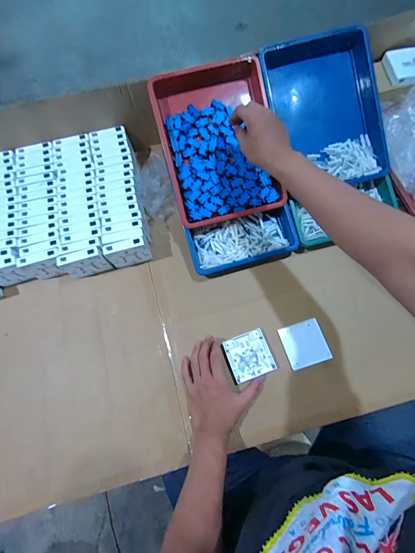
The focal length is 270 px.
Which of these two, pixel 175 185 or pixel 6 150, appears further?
pixel 6 150

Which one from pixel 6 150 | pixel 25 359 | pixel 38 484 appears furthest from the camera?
pixel 6 150

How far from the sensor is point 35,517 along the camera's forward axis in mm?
1040

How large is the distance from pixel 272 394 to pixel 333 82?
69.1cm

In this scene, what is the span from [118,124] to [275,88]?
1.199ft

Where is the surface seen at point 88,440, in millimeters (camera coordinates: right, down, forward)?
(-237, 326, 536)

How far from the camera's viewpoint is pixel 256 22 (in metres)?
1.80

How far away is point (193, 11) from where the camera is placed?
6.649 ft

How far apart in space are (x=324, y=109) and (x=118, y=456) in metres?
0.85

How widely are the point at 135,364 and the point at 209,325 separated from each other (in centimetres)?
17.9

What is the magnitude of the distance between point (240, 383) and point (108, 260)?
37.8 cm

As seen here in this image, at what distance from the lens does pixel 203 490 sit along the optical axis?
37.6 cm

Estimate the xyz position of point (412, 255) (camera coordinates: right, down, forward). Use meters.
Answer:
(0.248, -0.026, 0.327)

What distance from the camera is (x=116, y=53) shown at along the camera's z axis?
2042 millimetres

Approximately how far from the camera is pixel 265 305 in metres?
0.60

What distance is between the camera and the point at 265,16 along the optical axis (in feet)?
5.87

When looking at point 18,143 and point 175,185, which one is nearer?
point 175,185

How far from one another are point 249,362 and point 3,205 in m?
0.64

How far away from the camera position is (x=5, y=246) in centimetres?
56.6

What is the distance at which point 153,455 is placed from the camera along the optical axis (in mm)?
518

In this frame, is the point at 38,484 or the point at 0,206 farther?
the point at 0,206

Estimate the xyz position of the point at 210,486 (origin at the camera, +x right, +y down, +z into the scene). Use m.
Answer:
(0.004, 0.301, 0.386)

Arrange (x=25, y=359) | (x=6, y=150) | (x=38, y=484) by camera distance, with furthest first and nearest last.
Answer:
(x=6, y=150) → (x=25, y=359) → (x=38, y=484)
